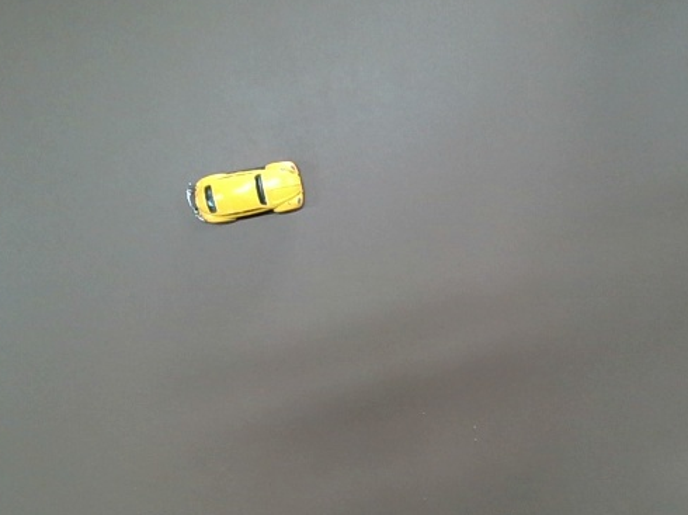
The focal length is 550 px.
Taking its longest dimension, the car measures about 4.5 in.
The image puts the car at a depth of 20.7 in.
The physical width of the car comes out to 1.7 in.
